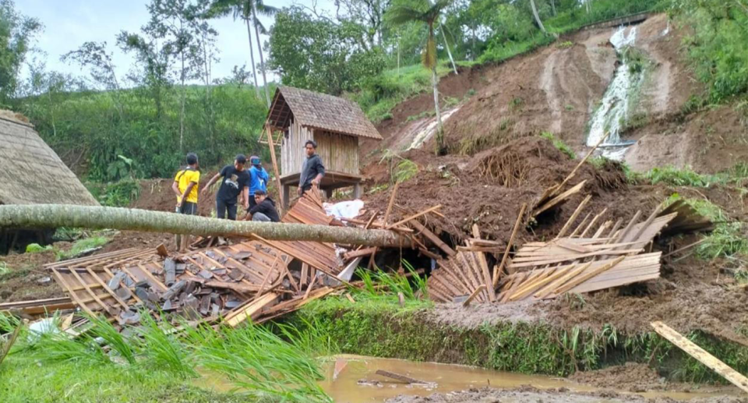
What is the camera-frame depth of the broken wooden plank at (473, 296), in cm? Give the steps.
Edge pixels: (484, 284), (463, 306)
True size across the line of sight ≈ 31.8 cm
Size in pixels = √((484 - 463)² + (306 - 284)²) = 30 px
Focal length ≈ 640 px
Distance = focal length · true size / size in pixels = 640 · 31.8 / 30 = 678.4 cm
